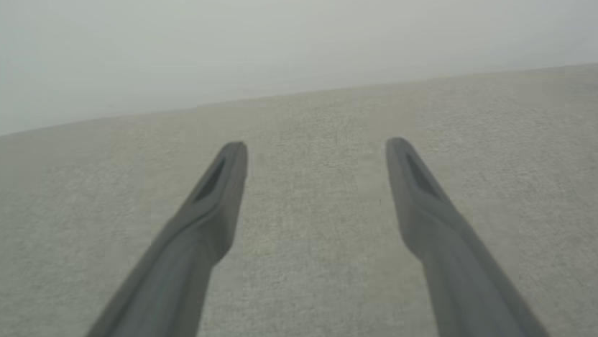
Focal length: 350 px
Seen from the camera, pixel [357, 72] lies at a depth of 55.9 centimeters.
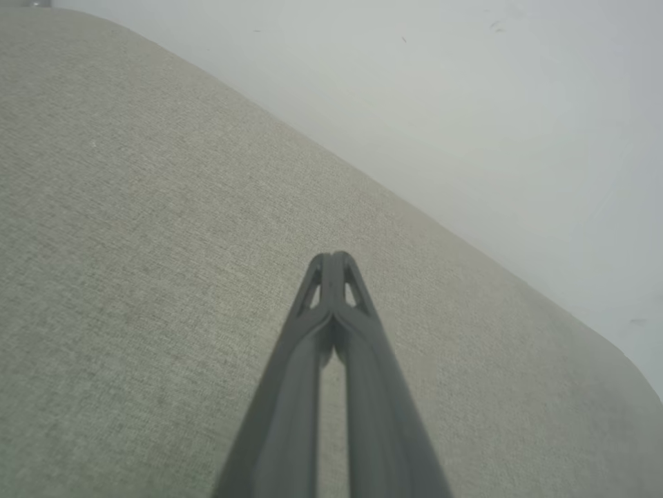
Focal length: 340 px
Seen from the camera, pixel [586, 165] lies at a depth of 58.6 centimeters.
